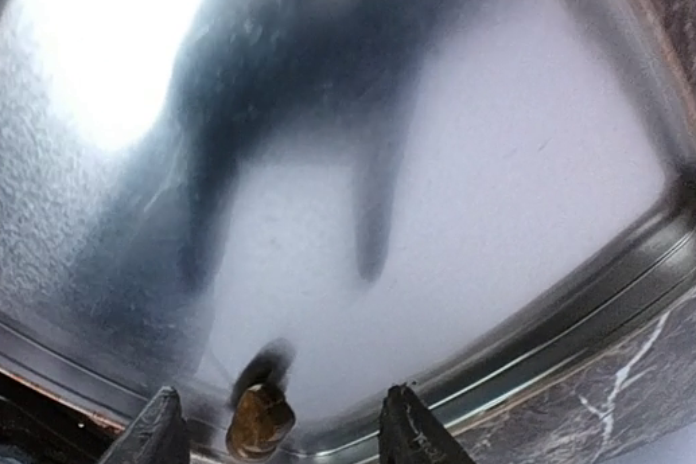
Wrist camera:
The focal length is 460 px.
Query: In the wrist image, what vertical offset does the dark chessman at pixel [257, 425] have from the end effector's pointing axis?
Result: Down by 2.9 cm.
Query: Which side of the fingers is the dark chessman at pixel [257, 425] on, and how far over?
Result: Left by 0.7 cm.
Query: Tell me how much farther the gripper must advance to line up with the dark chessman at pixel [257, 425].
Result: Roughly 1.5 cm.
